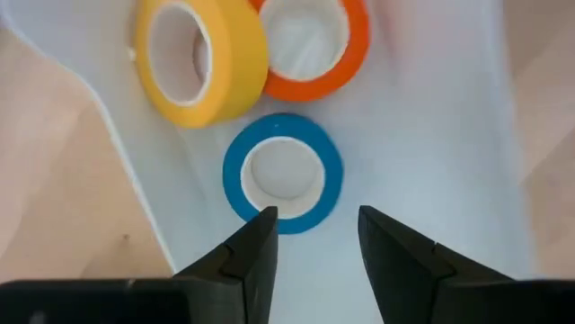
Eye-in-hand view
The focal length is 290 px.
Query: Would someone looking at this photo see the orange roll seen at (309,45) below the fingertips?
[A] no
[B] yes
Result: [A]
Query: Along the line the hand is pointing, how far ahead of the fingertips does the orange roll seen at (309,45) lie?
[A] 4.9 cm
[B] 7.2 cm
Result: [A]
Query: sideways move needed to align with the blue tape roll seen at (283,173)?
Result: left: 1.4 cm
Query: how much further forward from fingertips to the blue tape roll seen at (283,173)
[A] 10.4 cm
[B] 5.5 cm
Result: [B]
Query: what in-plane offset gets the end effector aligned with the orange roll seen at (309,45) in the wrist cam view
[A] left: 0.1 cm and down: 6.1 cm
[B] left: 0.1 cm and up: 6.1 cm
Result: [B]
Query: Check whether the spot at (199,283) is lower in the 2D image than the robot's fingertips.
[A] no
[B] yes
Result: [B]
